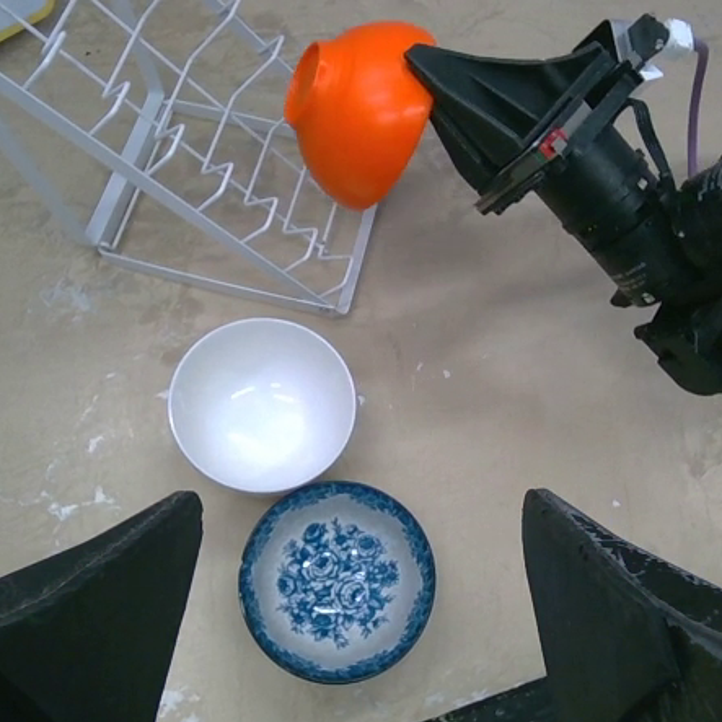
Centering the tool tip on the orange bowl at (357,110) calls for a sideways translation of 1.1 centimeters left.
The gripper's remaining advance to be level with the orange bowl at (357,110) is 25.9 centimeters.
